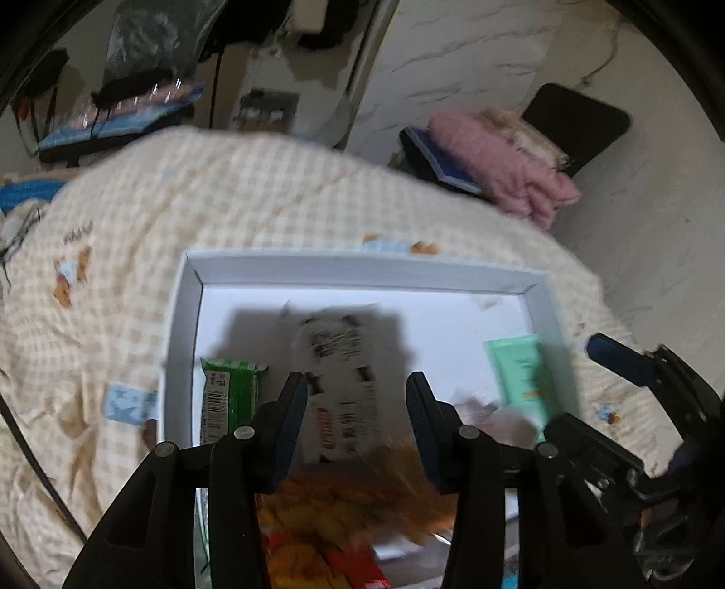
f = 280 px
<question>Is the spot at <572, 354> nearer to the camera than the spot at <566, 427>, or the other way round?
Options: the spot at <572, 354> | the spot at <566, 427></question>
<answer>the spot at <566, 427></answer>
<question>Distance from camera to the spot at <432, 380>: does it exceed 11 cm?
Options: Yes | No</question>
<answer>Yes</answer>
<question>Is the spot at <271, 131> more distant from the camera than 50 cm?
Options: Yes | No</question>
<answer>Yes</answer>
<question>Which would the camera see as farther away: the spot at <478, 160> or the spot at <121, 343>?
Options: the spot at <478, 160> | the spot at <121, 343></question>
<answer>the spot at <478, 160></answer>
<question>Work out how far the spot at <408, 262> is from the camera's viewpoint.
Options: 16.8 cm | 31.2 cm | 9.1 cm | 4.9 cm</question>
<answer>16.8 cm</answer>
